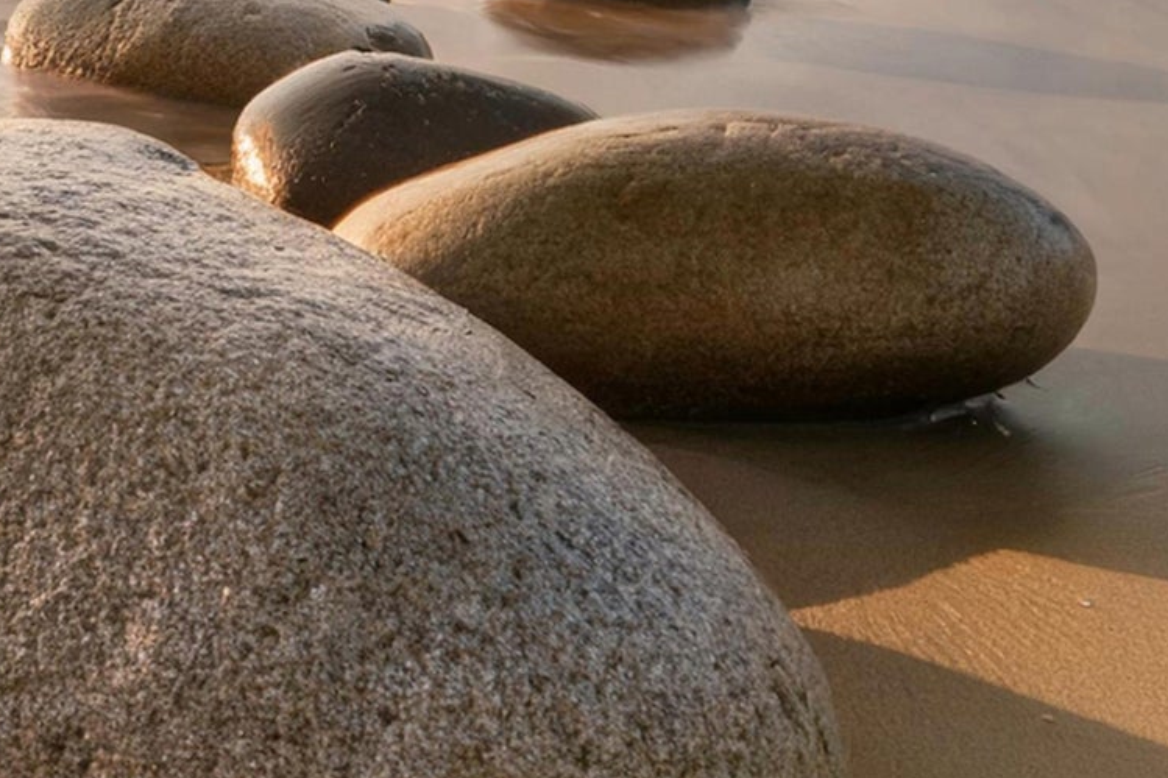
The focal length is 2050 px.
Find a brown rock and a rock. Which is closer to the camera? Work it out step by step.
Brown rock: at (744, 267), depth ≈ 187.2 cm
Rock: at (128, 622), depth ≈ 116.5 cm
Depths: 116.5 < 187.2
Closer: rock
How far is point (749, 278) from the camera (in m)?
1.872
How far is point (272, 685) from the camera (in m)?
1.142
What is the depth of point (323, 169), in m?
2.313
